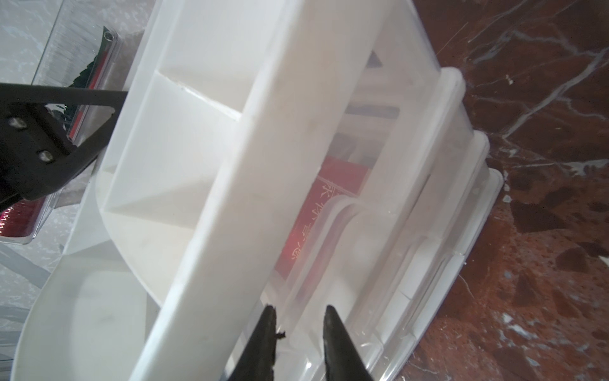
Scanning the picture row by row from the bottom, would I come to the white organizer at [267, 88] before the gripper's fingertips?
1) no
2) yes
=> 1)
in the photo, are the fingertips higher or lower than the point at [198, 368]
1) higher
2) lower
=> 1)
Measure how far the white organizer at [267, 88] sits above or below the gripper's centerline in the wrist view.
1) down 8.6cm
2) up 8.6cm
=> 2)
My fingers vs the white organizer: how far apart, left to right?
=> left 0.8cm
